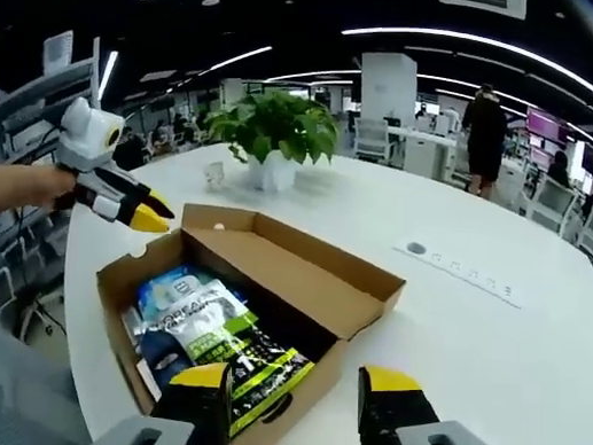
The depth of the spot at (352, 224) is 53.3cm.
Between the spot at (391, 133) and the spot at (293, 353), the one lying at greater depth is the spot at (391, 133).
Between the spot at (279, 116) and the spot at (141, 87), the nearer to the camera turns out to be the spot at (279, 116).
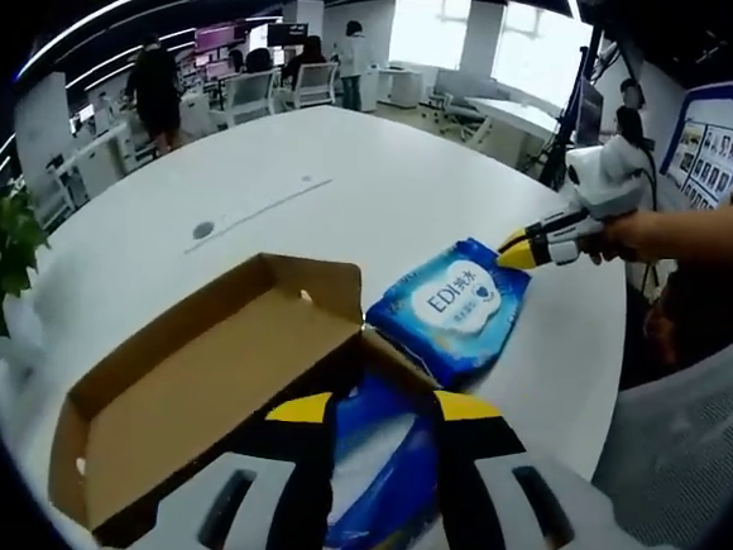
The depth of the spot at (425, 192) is 46.0cm.
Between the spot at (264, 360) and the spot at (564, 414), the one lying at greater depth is the spot at (564, 414).
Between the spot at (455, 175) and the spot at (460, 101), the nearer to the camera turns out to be the spot at (455, 175).
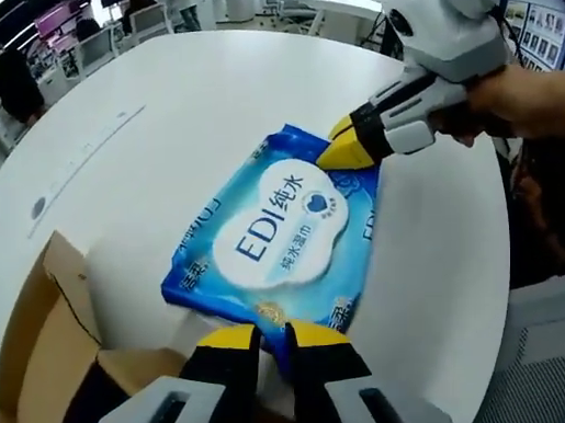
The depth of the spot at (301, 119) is 27.0cm.
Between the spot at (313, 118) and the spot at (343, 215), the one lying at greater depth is the spot at (313, 118).
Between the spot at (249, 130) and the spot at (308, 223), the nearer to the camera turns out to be the spot at (308, 223).
